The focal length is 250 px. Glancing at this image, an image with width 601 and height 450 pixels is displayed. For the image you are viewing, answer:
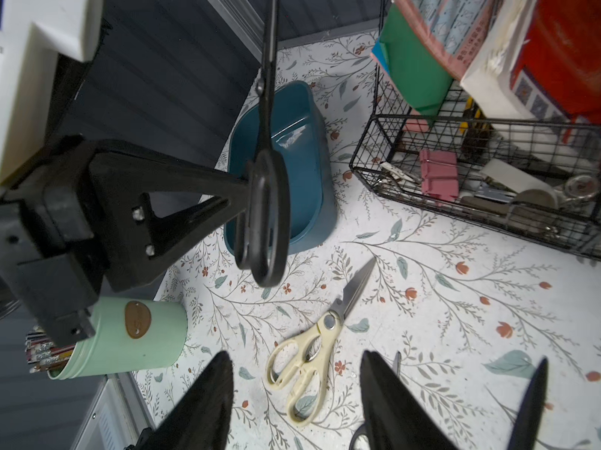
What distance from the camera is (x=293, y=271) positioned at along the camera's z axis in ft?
1.178

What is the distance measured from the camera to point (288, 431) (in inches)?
11.76

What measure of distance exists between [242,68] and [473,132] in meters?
0.525

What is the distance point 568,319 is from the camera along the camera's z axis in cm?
19.9

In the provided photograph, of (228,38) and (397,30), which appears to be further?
(228,38)

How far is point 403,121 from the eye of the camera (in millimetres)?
327

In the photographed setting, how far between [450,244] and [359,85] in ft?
0.874

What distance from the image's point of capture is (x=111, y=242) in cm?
11.5

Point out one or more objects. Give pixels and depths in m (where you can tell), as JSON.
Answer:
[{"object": "mint pencil cup", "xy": [126, 331], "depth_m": 0.372}, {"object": "hanging black scissors", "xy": [266, 210]}]

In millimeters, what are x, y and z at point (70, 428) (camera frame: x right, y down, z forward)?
(-490, 404, 543)

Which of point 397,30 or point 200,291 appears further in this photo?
point 200,291

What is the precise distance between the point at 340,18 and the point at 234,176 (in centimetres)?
45.2

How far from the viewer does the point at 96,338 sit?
34.0 centimetres

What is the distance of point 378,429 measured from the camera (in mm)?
77

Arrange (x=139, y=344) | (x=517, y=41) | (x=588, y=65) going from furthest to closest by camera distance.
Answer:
(x=139, y=344), (x=588, y=65), (x=517, y=41)

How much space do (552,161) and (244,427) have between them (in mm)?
422

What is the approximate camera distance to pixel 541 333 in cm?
20.5

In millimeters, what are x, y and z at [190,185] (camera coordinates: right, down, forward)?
(-57, -19, 130)
